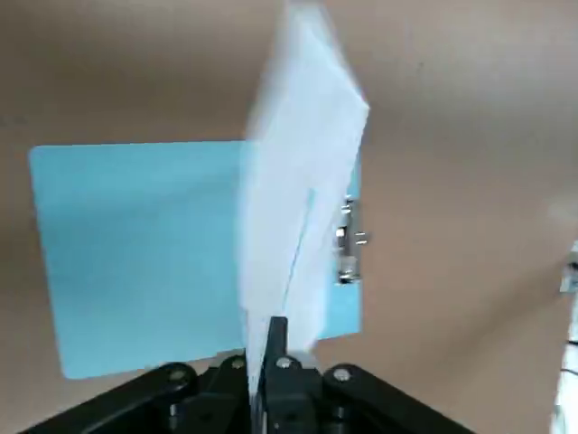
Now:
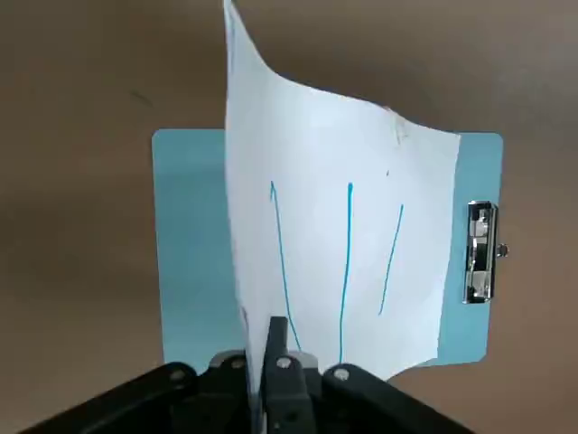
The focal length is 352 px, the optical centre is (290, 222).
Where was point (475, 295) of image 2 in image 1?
[344, 277]
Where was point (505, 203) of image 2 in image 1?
[364, 197]
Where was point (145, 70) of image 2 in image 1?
[16, 92]
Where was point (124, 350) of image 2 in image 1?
[19, 356]
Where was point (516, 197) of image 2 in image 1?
[373, 192]
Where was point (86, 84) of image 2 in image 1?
out of view
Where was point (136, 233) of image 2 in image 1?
[22, 245]
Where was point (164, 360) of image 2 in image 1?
[62, 360]
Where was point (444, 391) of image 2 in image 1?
[327, 360]
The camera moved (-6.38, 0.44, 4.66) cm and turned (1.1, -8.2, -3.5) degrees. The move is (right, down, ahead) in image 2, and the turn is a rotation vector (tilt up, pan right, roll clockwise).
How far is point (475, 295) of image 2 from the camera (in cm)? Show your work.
In image 1: (344, 277)
Lens distortion: small
Corrected for the turn = (344, 277) rotated by (-1.1, 8.2, 3.5) degrees = (393, 291)
Parallax in x = 393 − 475 = -82 px
Pixels from centre = 393 − 290 = 103 px
Depth = (focal length × move right − pixels from centre × move ahead) ÷ parallax = (352 × (-6.38) − 103 × 4.66) ÷ (-82) = (-2245.76 − 479.98) ÷ (-82) = -2725.74 ÷ (-82) = 33.2 cm
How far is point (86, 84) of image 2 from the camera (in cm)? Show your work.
In image 1: out of view, so can't triangulate
Depth ≈ 26.8 cm
